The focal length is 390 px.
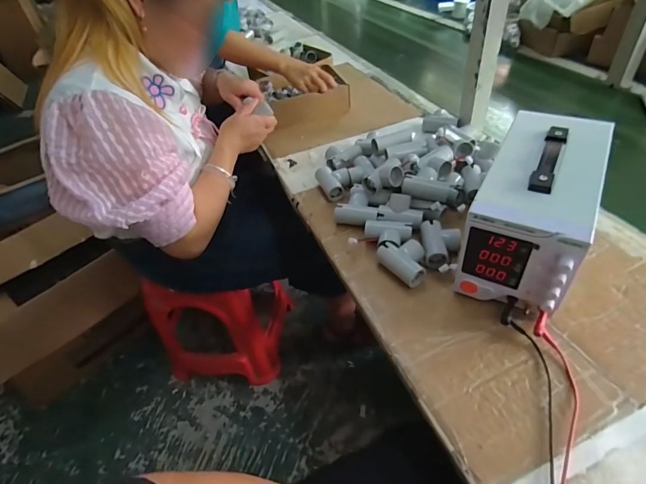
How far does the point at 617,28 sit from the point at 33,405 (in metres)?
2.077

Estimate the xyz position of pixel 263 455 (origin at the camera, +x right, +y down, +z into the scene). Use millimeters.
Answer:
(-173, 623, 1134)

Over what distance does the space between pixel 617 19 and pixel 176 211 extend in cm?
114.2

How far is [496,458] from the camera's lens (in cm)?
39.8

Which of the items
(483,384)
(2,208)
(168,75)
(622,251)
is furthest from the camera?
(2,208)

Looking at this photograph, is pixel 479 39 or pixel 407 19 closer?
pixel 479 39

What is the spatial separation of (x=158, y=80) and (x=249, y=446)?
3.314 ft

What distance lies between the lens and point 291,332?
1365mm

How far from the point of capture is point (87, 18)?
1.999ft

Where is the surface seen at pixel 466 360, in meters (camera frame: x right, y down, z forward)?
(0.176, 0.146, 0.476)

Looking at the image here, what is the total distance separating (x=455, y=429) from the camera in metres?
0.420

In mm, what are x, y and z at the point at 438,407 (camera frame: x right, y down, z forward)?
(131, 186, 437)

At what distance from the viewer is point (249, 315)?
1.139 meters

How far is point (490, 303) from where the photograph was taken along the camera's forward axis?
20.77 inches

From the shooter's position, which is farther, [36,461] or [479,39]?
[36,461]

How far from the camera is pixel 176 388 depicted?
1.304 m

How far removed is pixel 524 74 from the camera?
123.7 centimetres

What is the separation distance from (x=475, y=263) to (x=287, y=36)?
1.422m

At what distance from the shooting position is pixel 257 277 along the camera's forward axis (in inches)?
41.37

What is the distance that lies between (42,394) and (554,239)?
161.4cm

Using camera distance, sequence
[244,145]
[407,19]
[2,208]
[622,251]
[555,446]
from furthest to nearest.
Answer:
[407,19] > [2,208] > [244,145] > [622,251] > [555,446]

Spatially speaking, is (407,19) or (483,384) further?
(407,19)

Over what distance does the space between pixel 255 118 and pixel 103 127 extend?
0.308m
